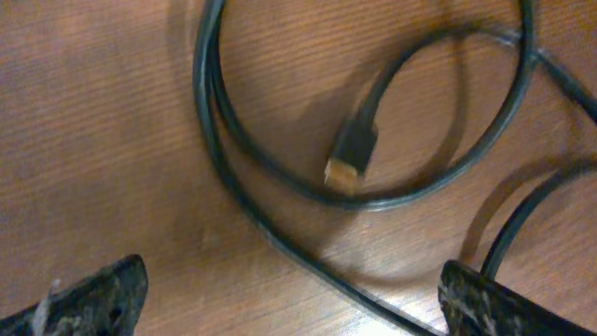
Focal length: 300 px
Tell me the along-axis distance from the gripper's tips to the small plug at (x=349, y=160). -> 4.3 cm
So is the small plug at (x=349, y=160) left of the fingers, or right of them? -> right
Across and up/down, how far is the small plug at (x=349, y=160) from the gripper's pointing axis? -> 2.2 cm to the right, 2.2 cm up
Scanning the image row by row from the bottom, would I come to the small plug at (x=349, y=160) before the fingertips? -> no
